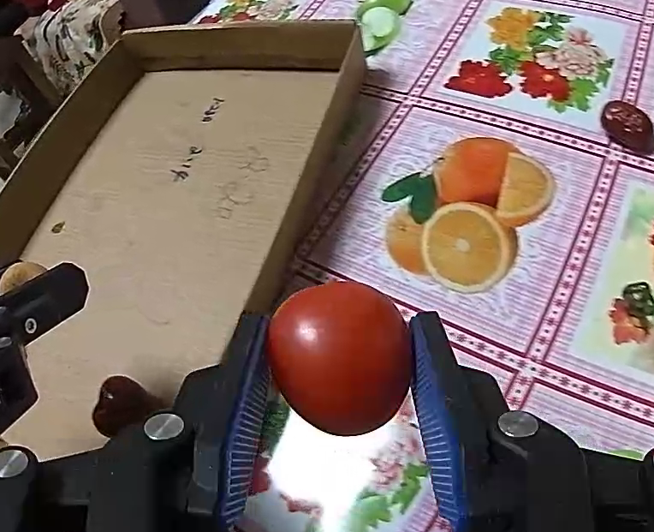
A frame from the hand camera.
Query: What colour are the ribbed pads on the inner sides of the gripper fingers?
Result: The ribbed pads are blue.
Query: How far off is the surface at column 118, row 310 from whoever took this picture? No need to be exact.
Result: 27 centimeters
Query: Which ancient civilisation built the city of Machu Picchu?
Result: Machu Picchu was built by the Inca civilisation.
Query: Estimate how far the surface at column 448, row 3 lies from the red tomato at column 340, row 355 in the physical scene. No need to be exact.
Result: 32 centimeters
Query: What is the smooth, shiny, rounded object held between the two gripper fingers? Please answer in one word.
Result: Tomato
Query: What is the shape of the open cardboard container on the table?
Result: The open cardboard container is rectangular.
